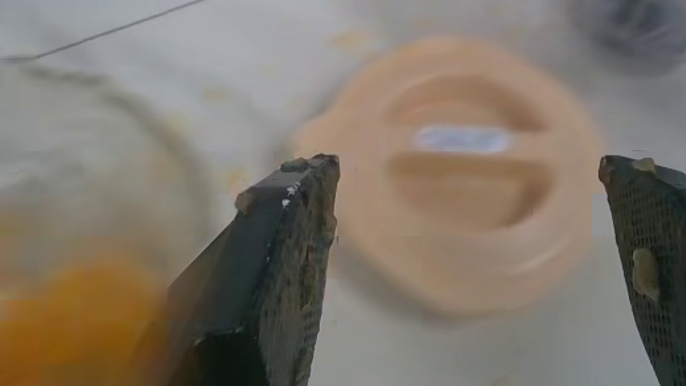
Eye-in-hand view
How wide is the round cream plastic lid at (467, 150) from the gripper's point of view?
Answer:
about 12.3 centimeters
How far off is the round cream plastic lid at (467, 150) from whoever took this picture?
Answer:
about 21.8 centimeters
